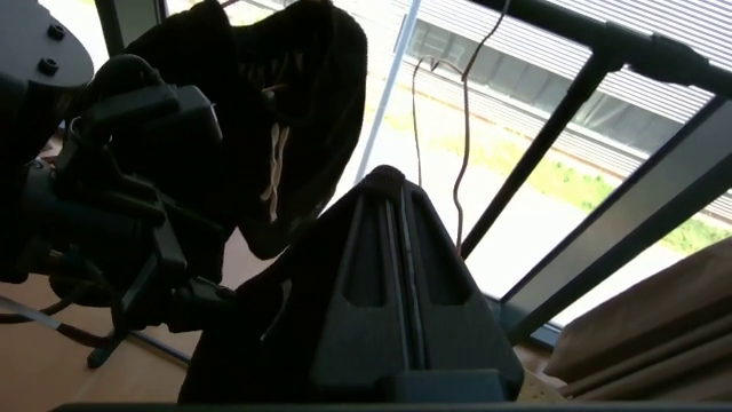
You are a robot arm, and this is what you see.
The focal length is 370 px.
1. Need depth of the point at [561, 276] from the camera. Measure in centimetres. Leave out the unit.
110
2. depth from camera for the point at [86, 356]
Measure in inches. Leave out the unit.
41
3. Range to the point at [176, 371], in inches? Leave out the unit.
42
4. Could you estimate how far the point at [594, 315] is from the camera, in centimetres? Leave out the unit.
113
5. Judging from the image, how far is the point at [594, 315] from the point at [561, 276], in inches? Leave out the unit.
7
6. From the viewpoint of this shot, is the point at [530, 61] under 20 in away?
no
